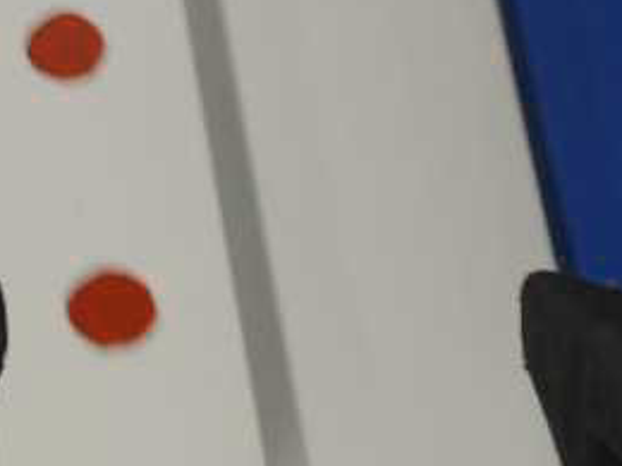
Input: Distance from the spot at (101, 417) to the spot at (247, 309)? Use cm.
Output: approx. 4.7 cm
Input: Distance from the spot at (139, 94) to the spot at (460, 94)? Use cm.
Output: approx. 8.4 cm
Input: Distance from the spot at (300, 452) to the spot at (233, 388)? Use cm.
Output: approx. 2.9 cm
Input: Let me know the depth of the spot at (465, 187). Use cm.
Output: approx. 38.1 cm
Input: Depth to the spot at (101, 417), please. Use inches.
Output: approx. 13.1 in
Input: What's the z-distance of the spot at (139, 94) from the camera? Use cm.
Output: approx. 34.8 cm
